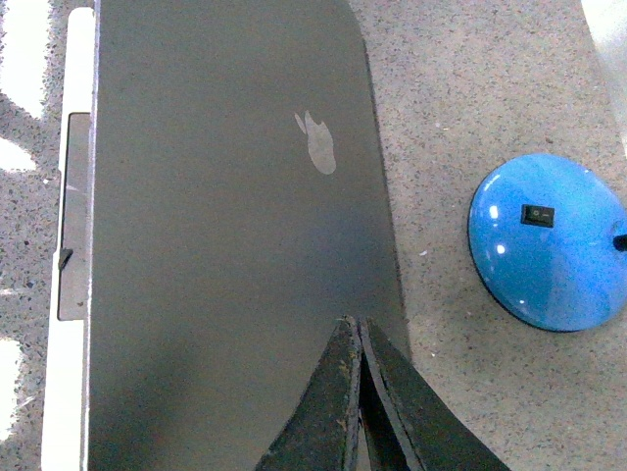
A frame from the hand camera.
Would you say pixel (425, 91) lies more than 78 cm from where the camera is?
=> No
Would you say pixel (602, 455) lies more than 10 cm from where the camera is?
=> Yes
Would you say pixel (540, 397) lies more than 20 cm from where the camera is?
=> Yes
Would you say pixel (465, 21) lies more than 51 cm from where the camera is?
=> No
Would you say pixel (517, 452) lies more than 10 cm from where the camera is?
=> Yes
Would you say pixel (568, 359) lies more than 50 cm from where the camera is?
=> No
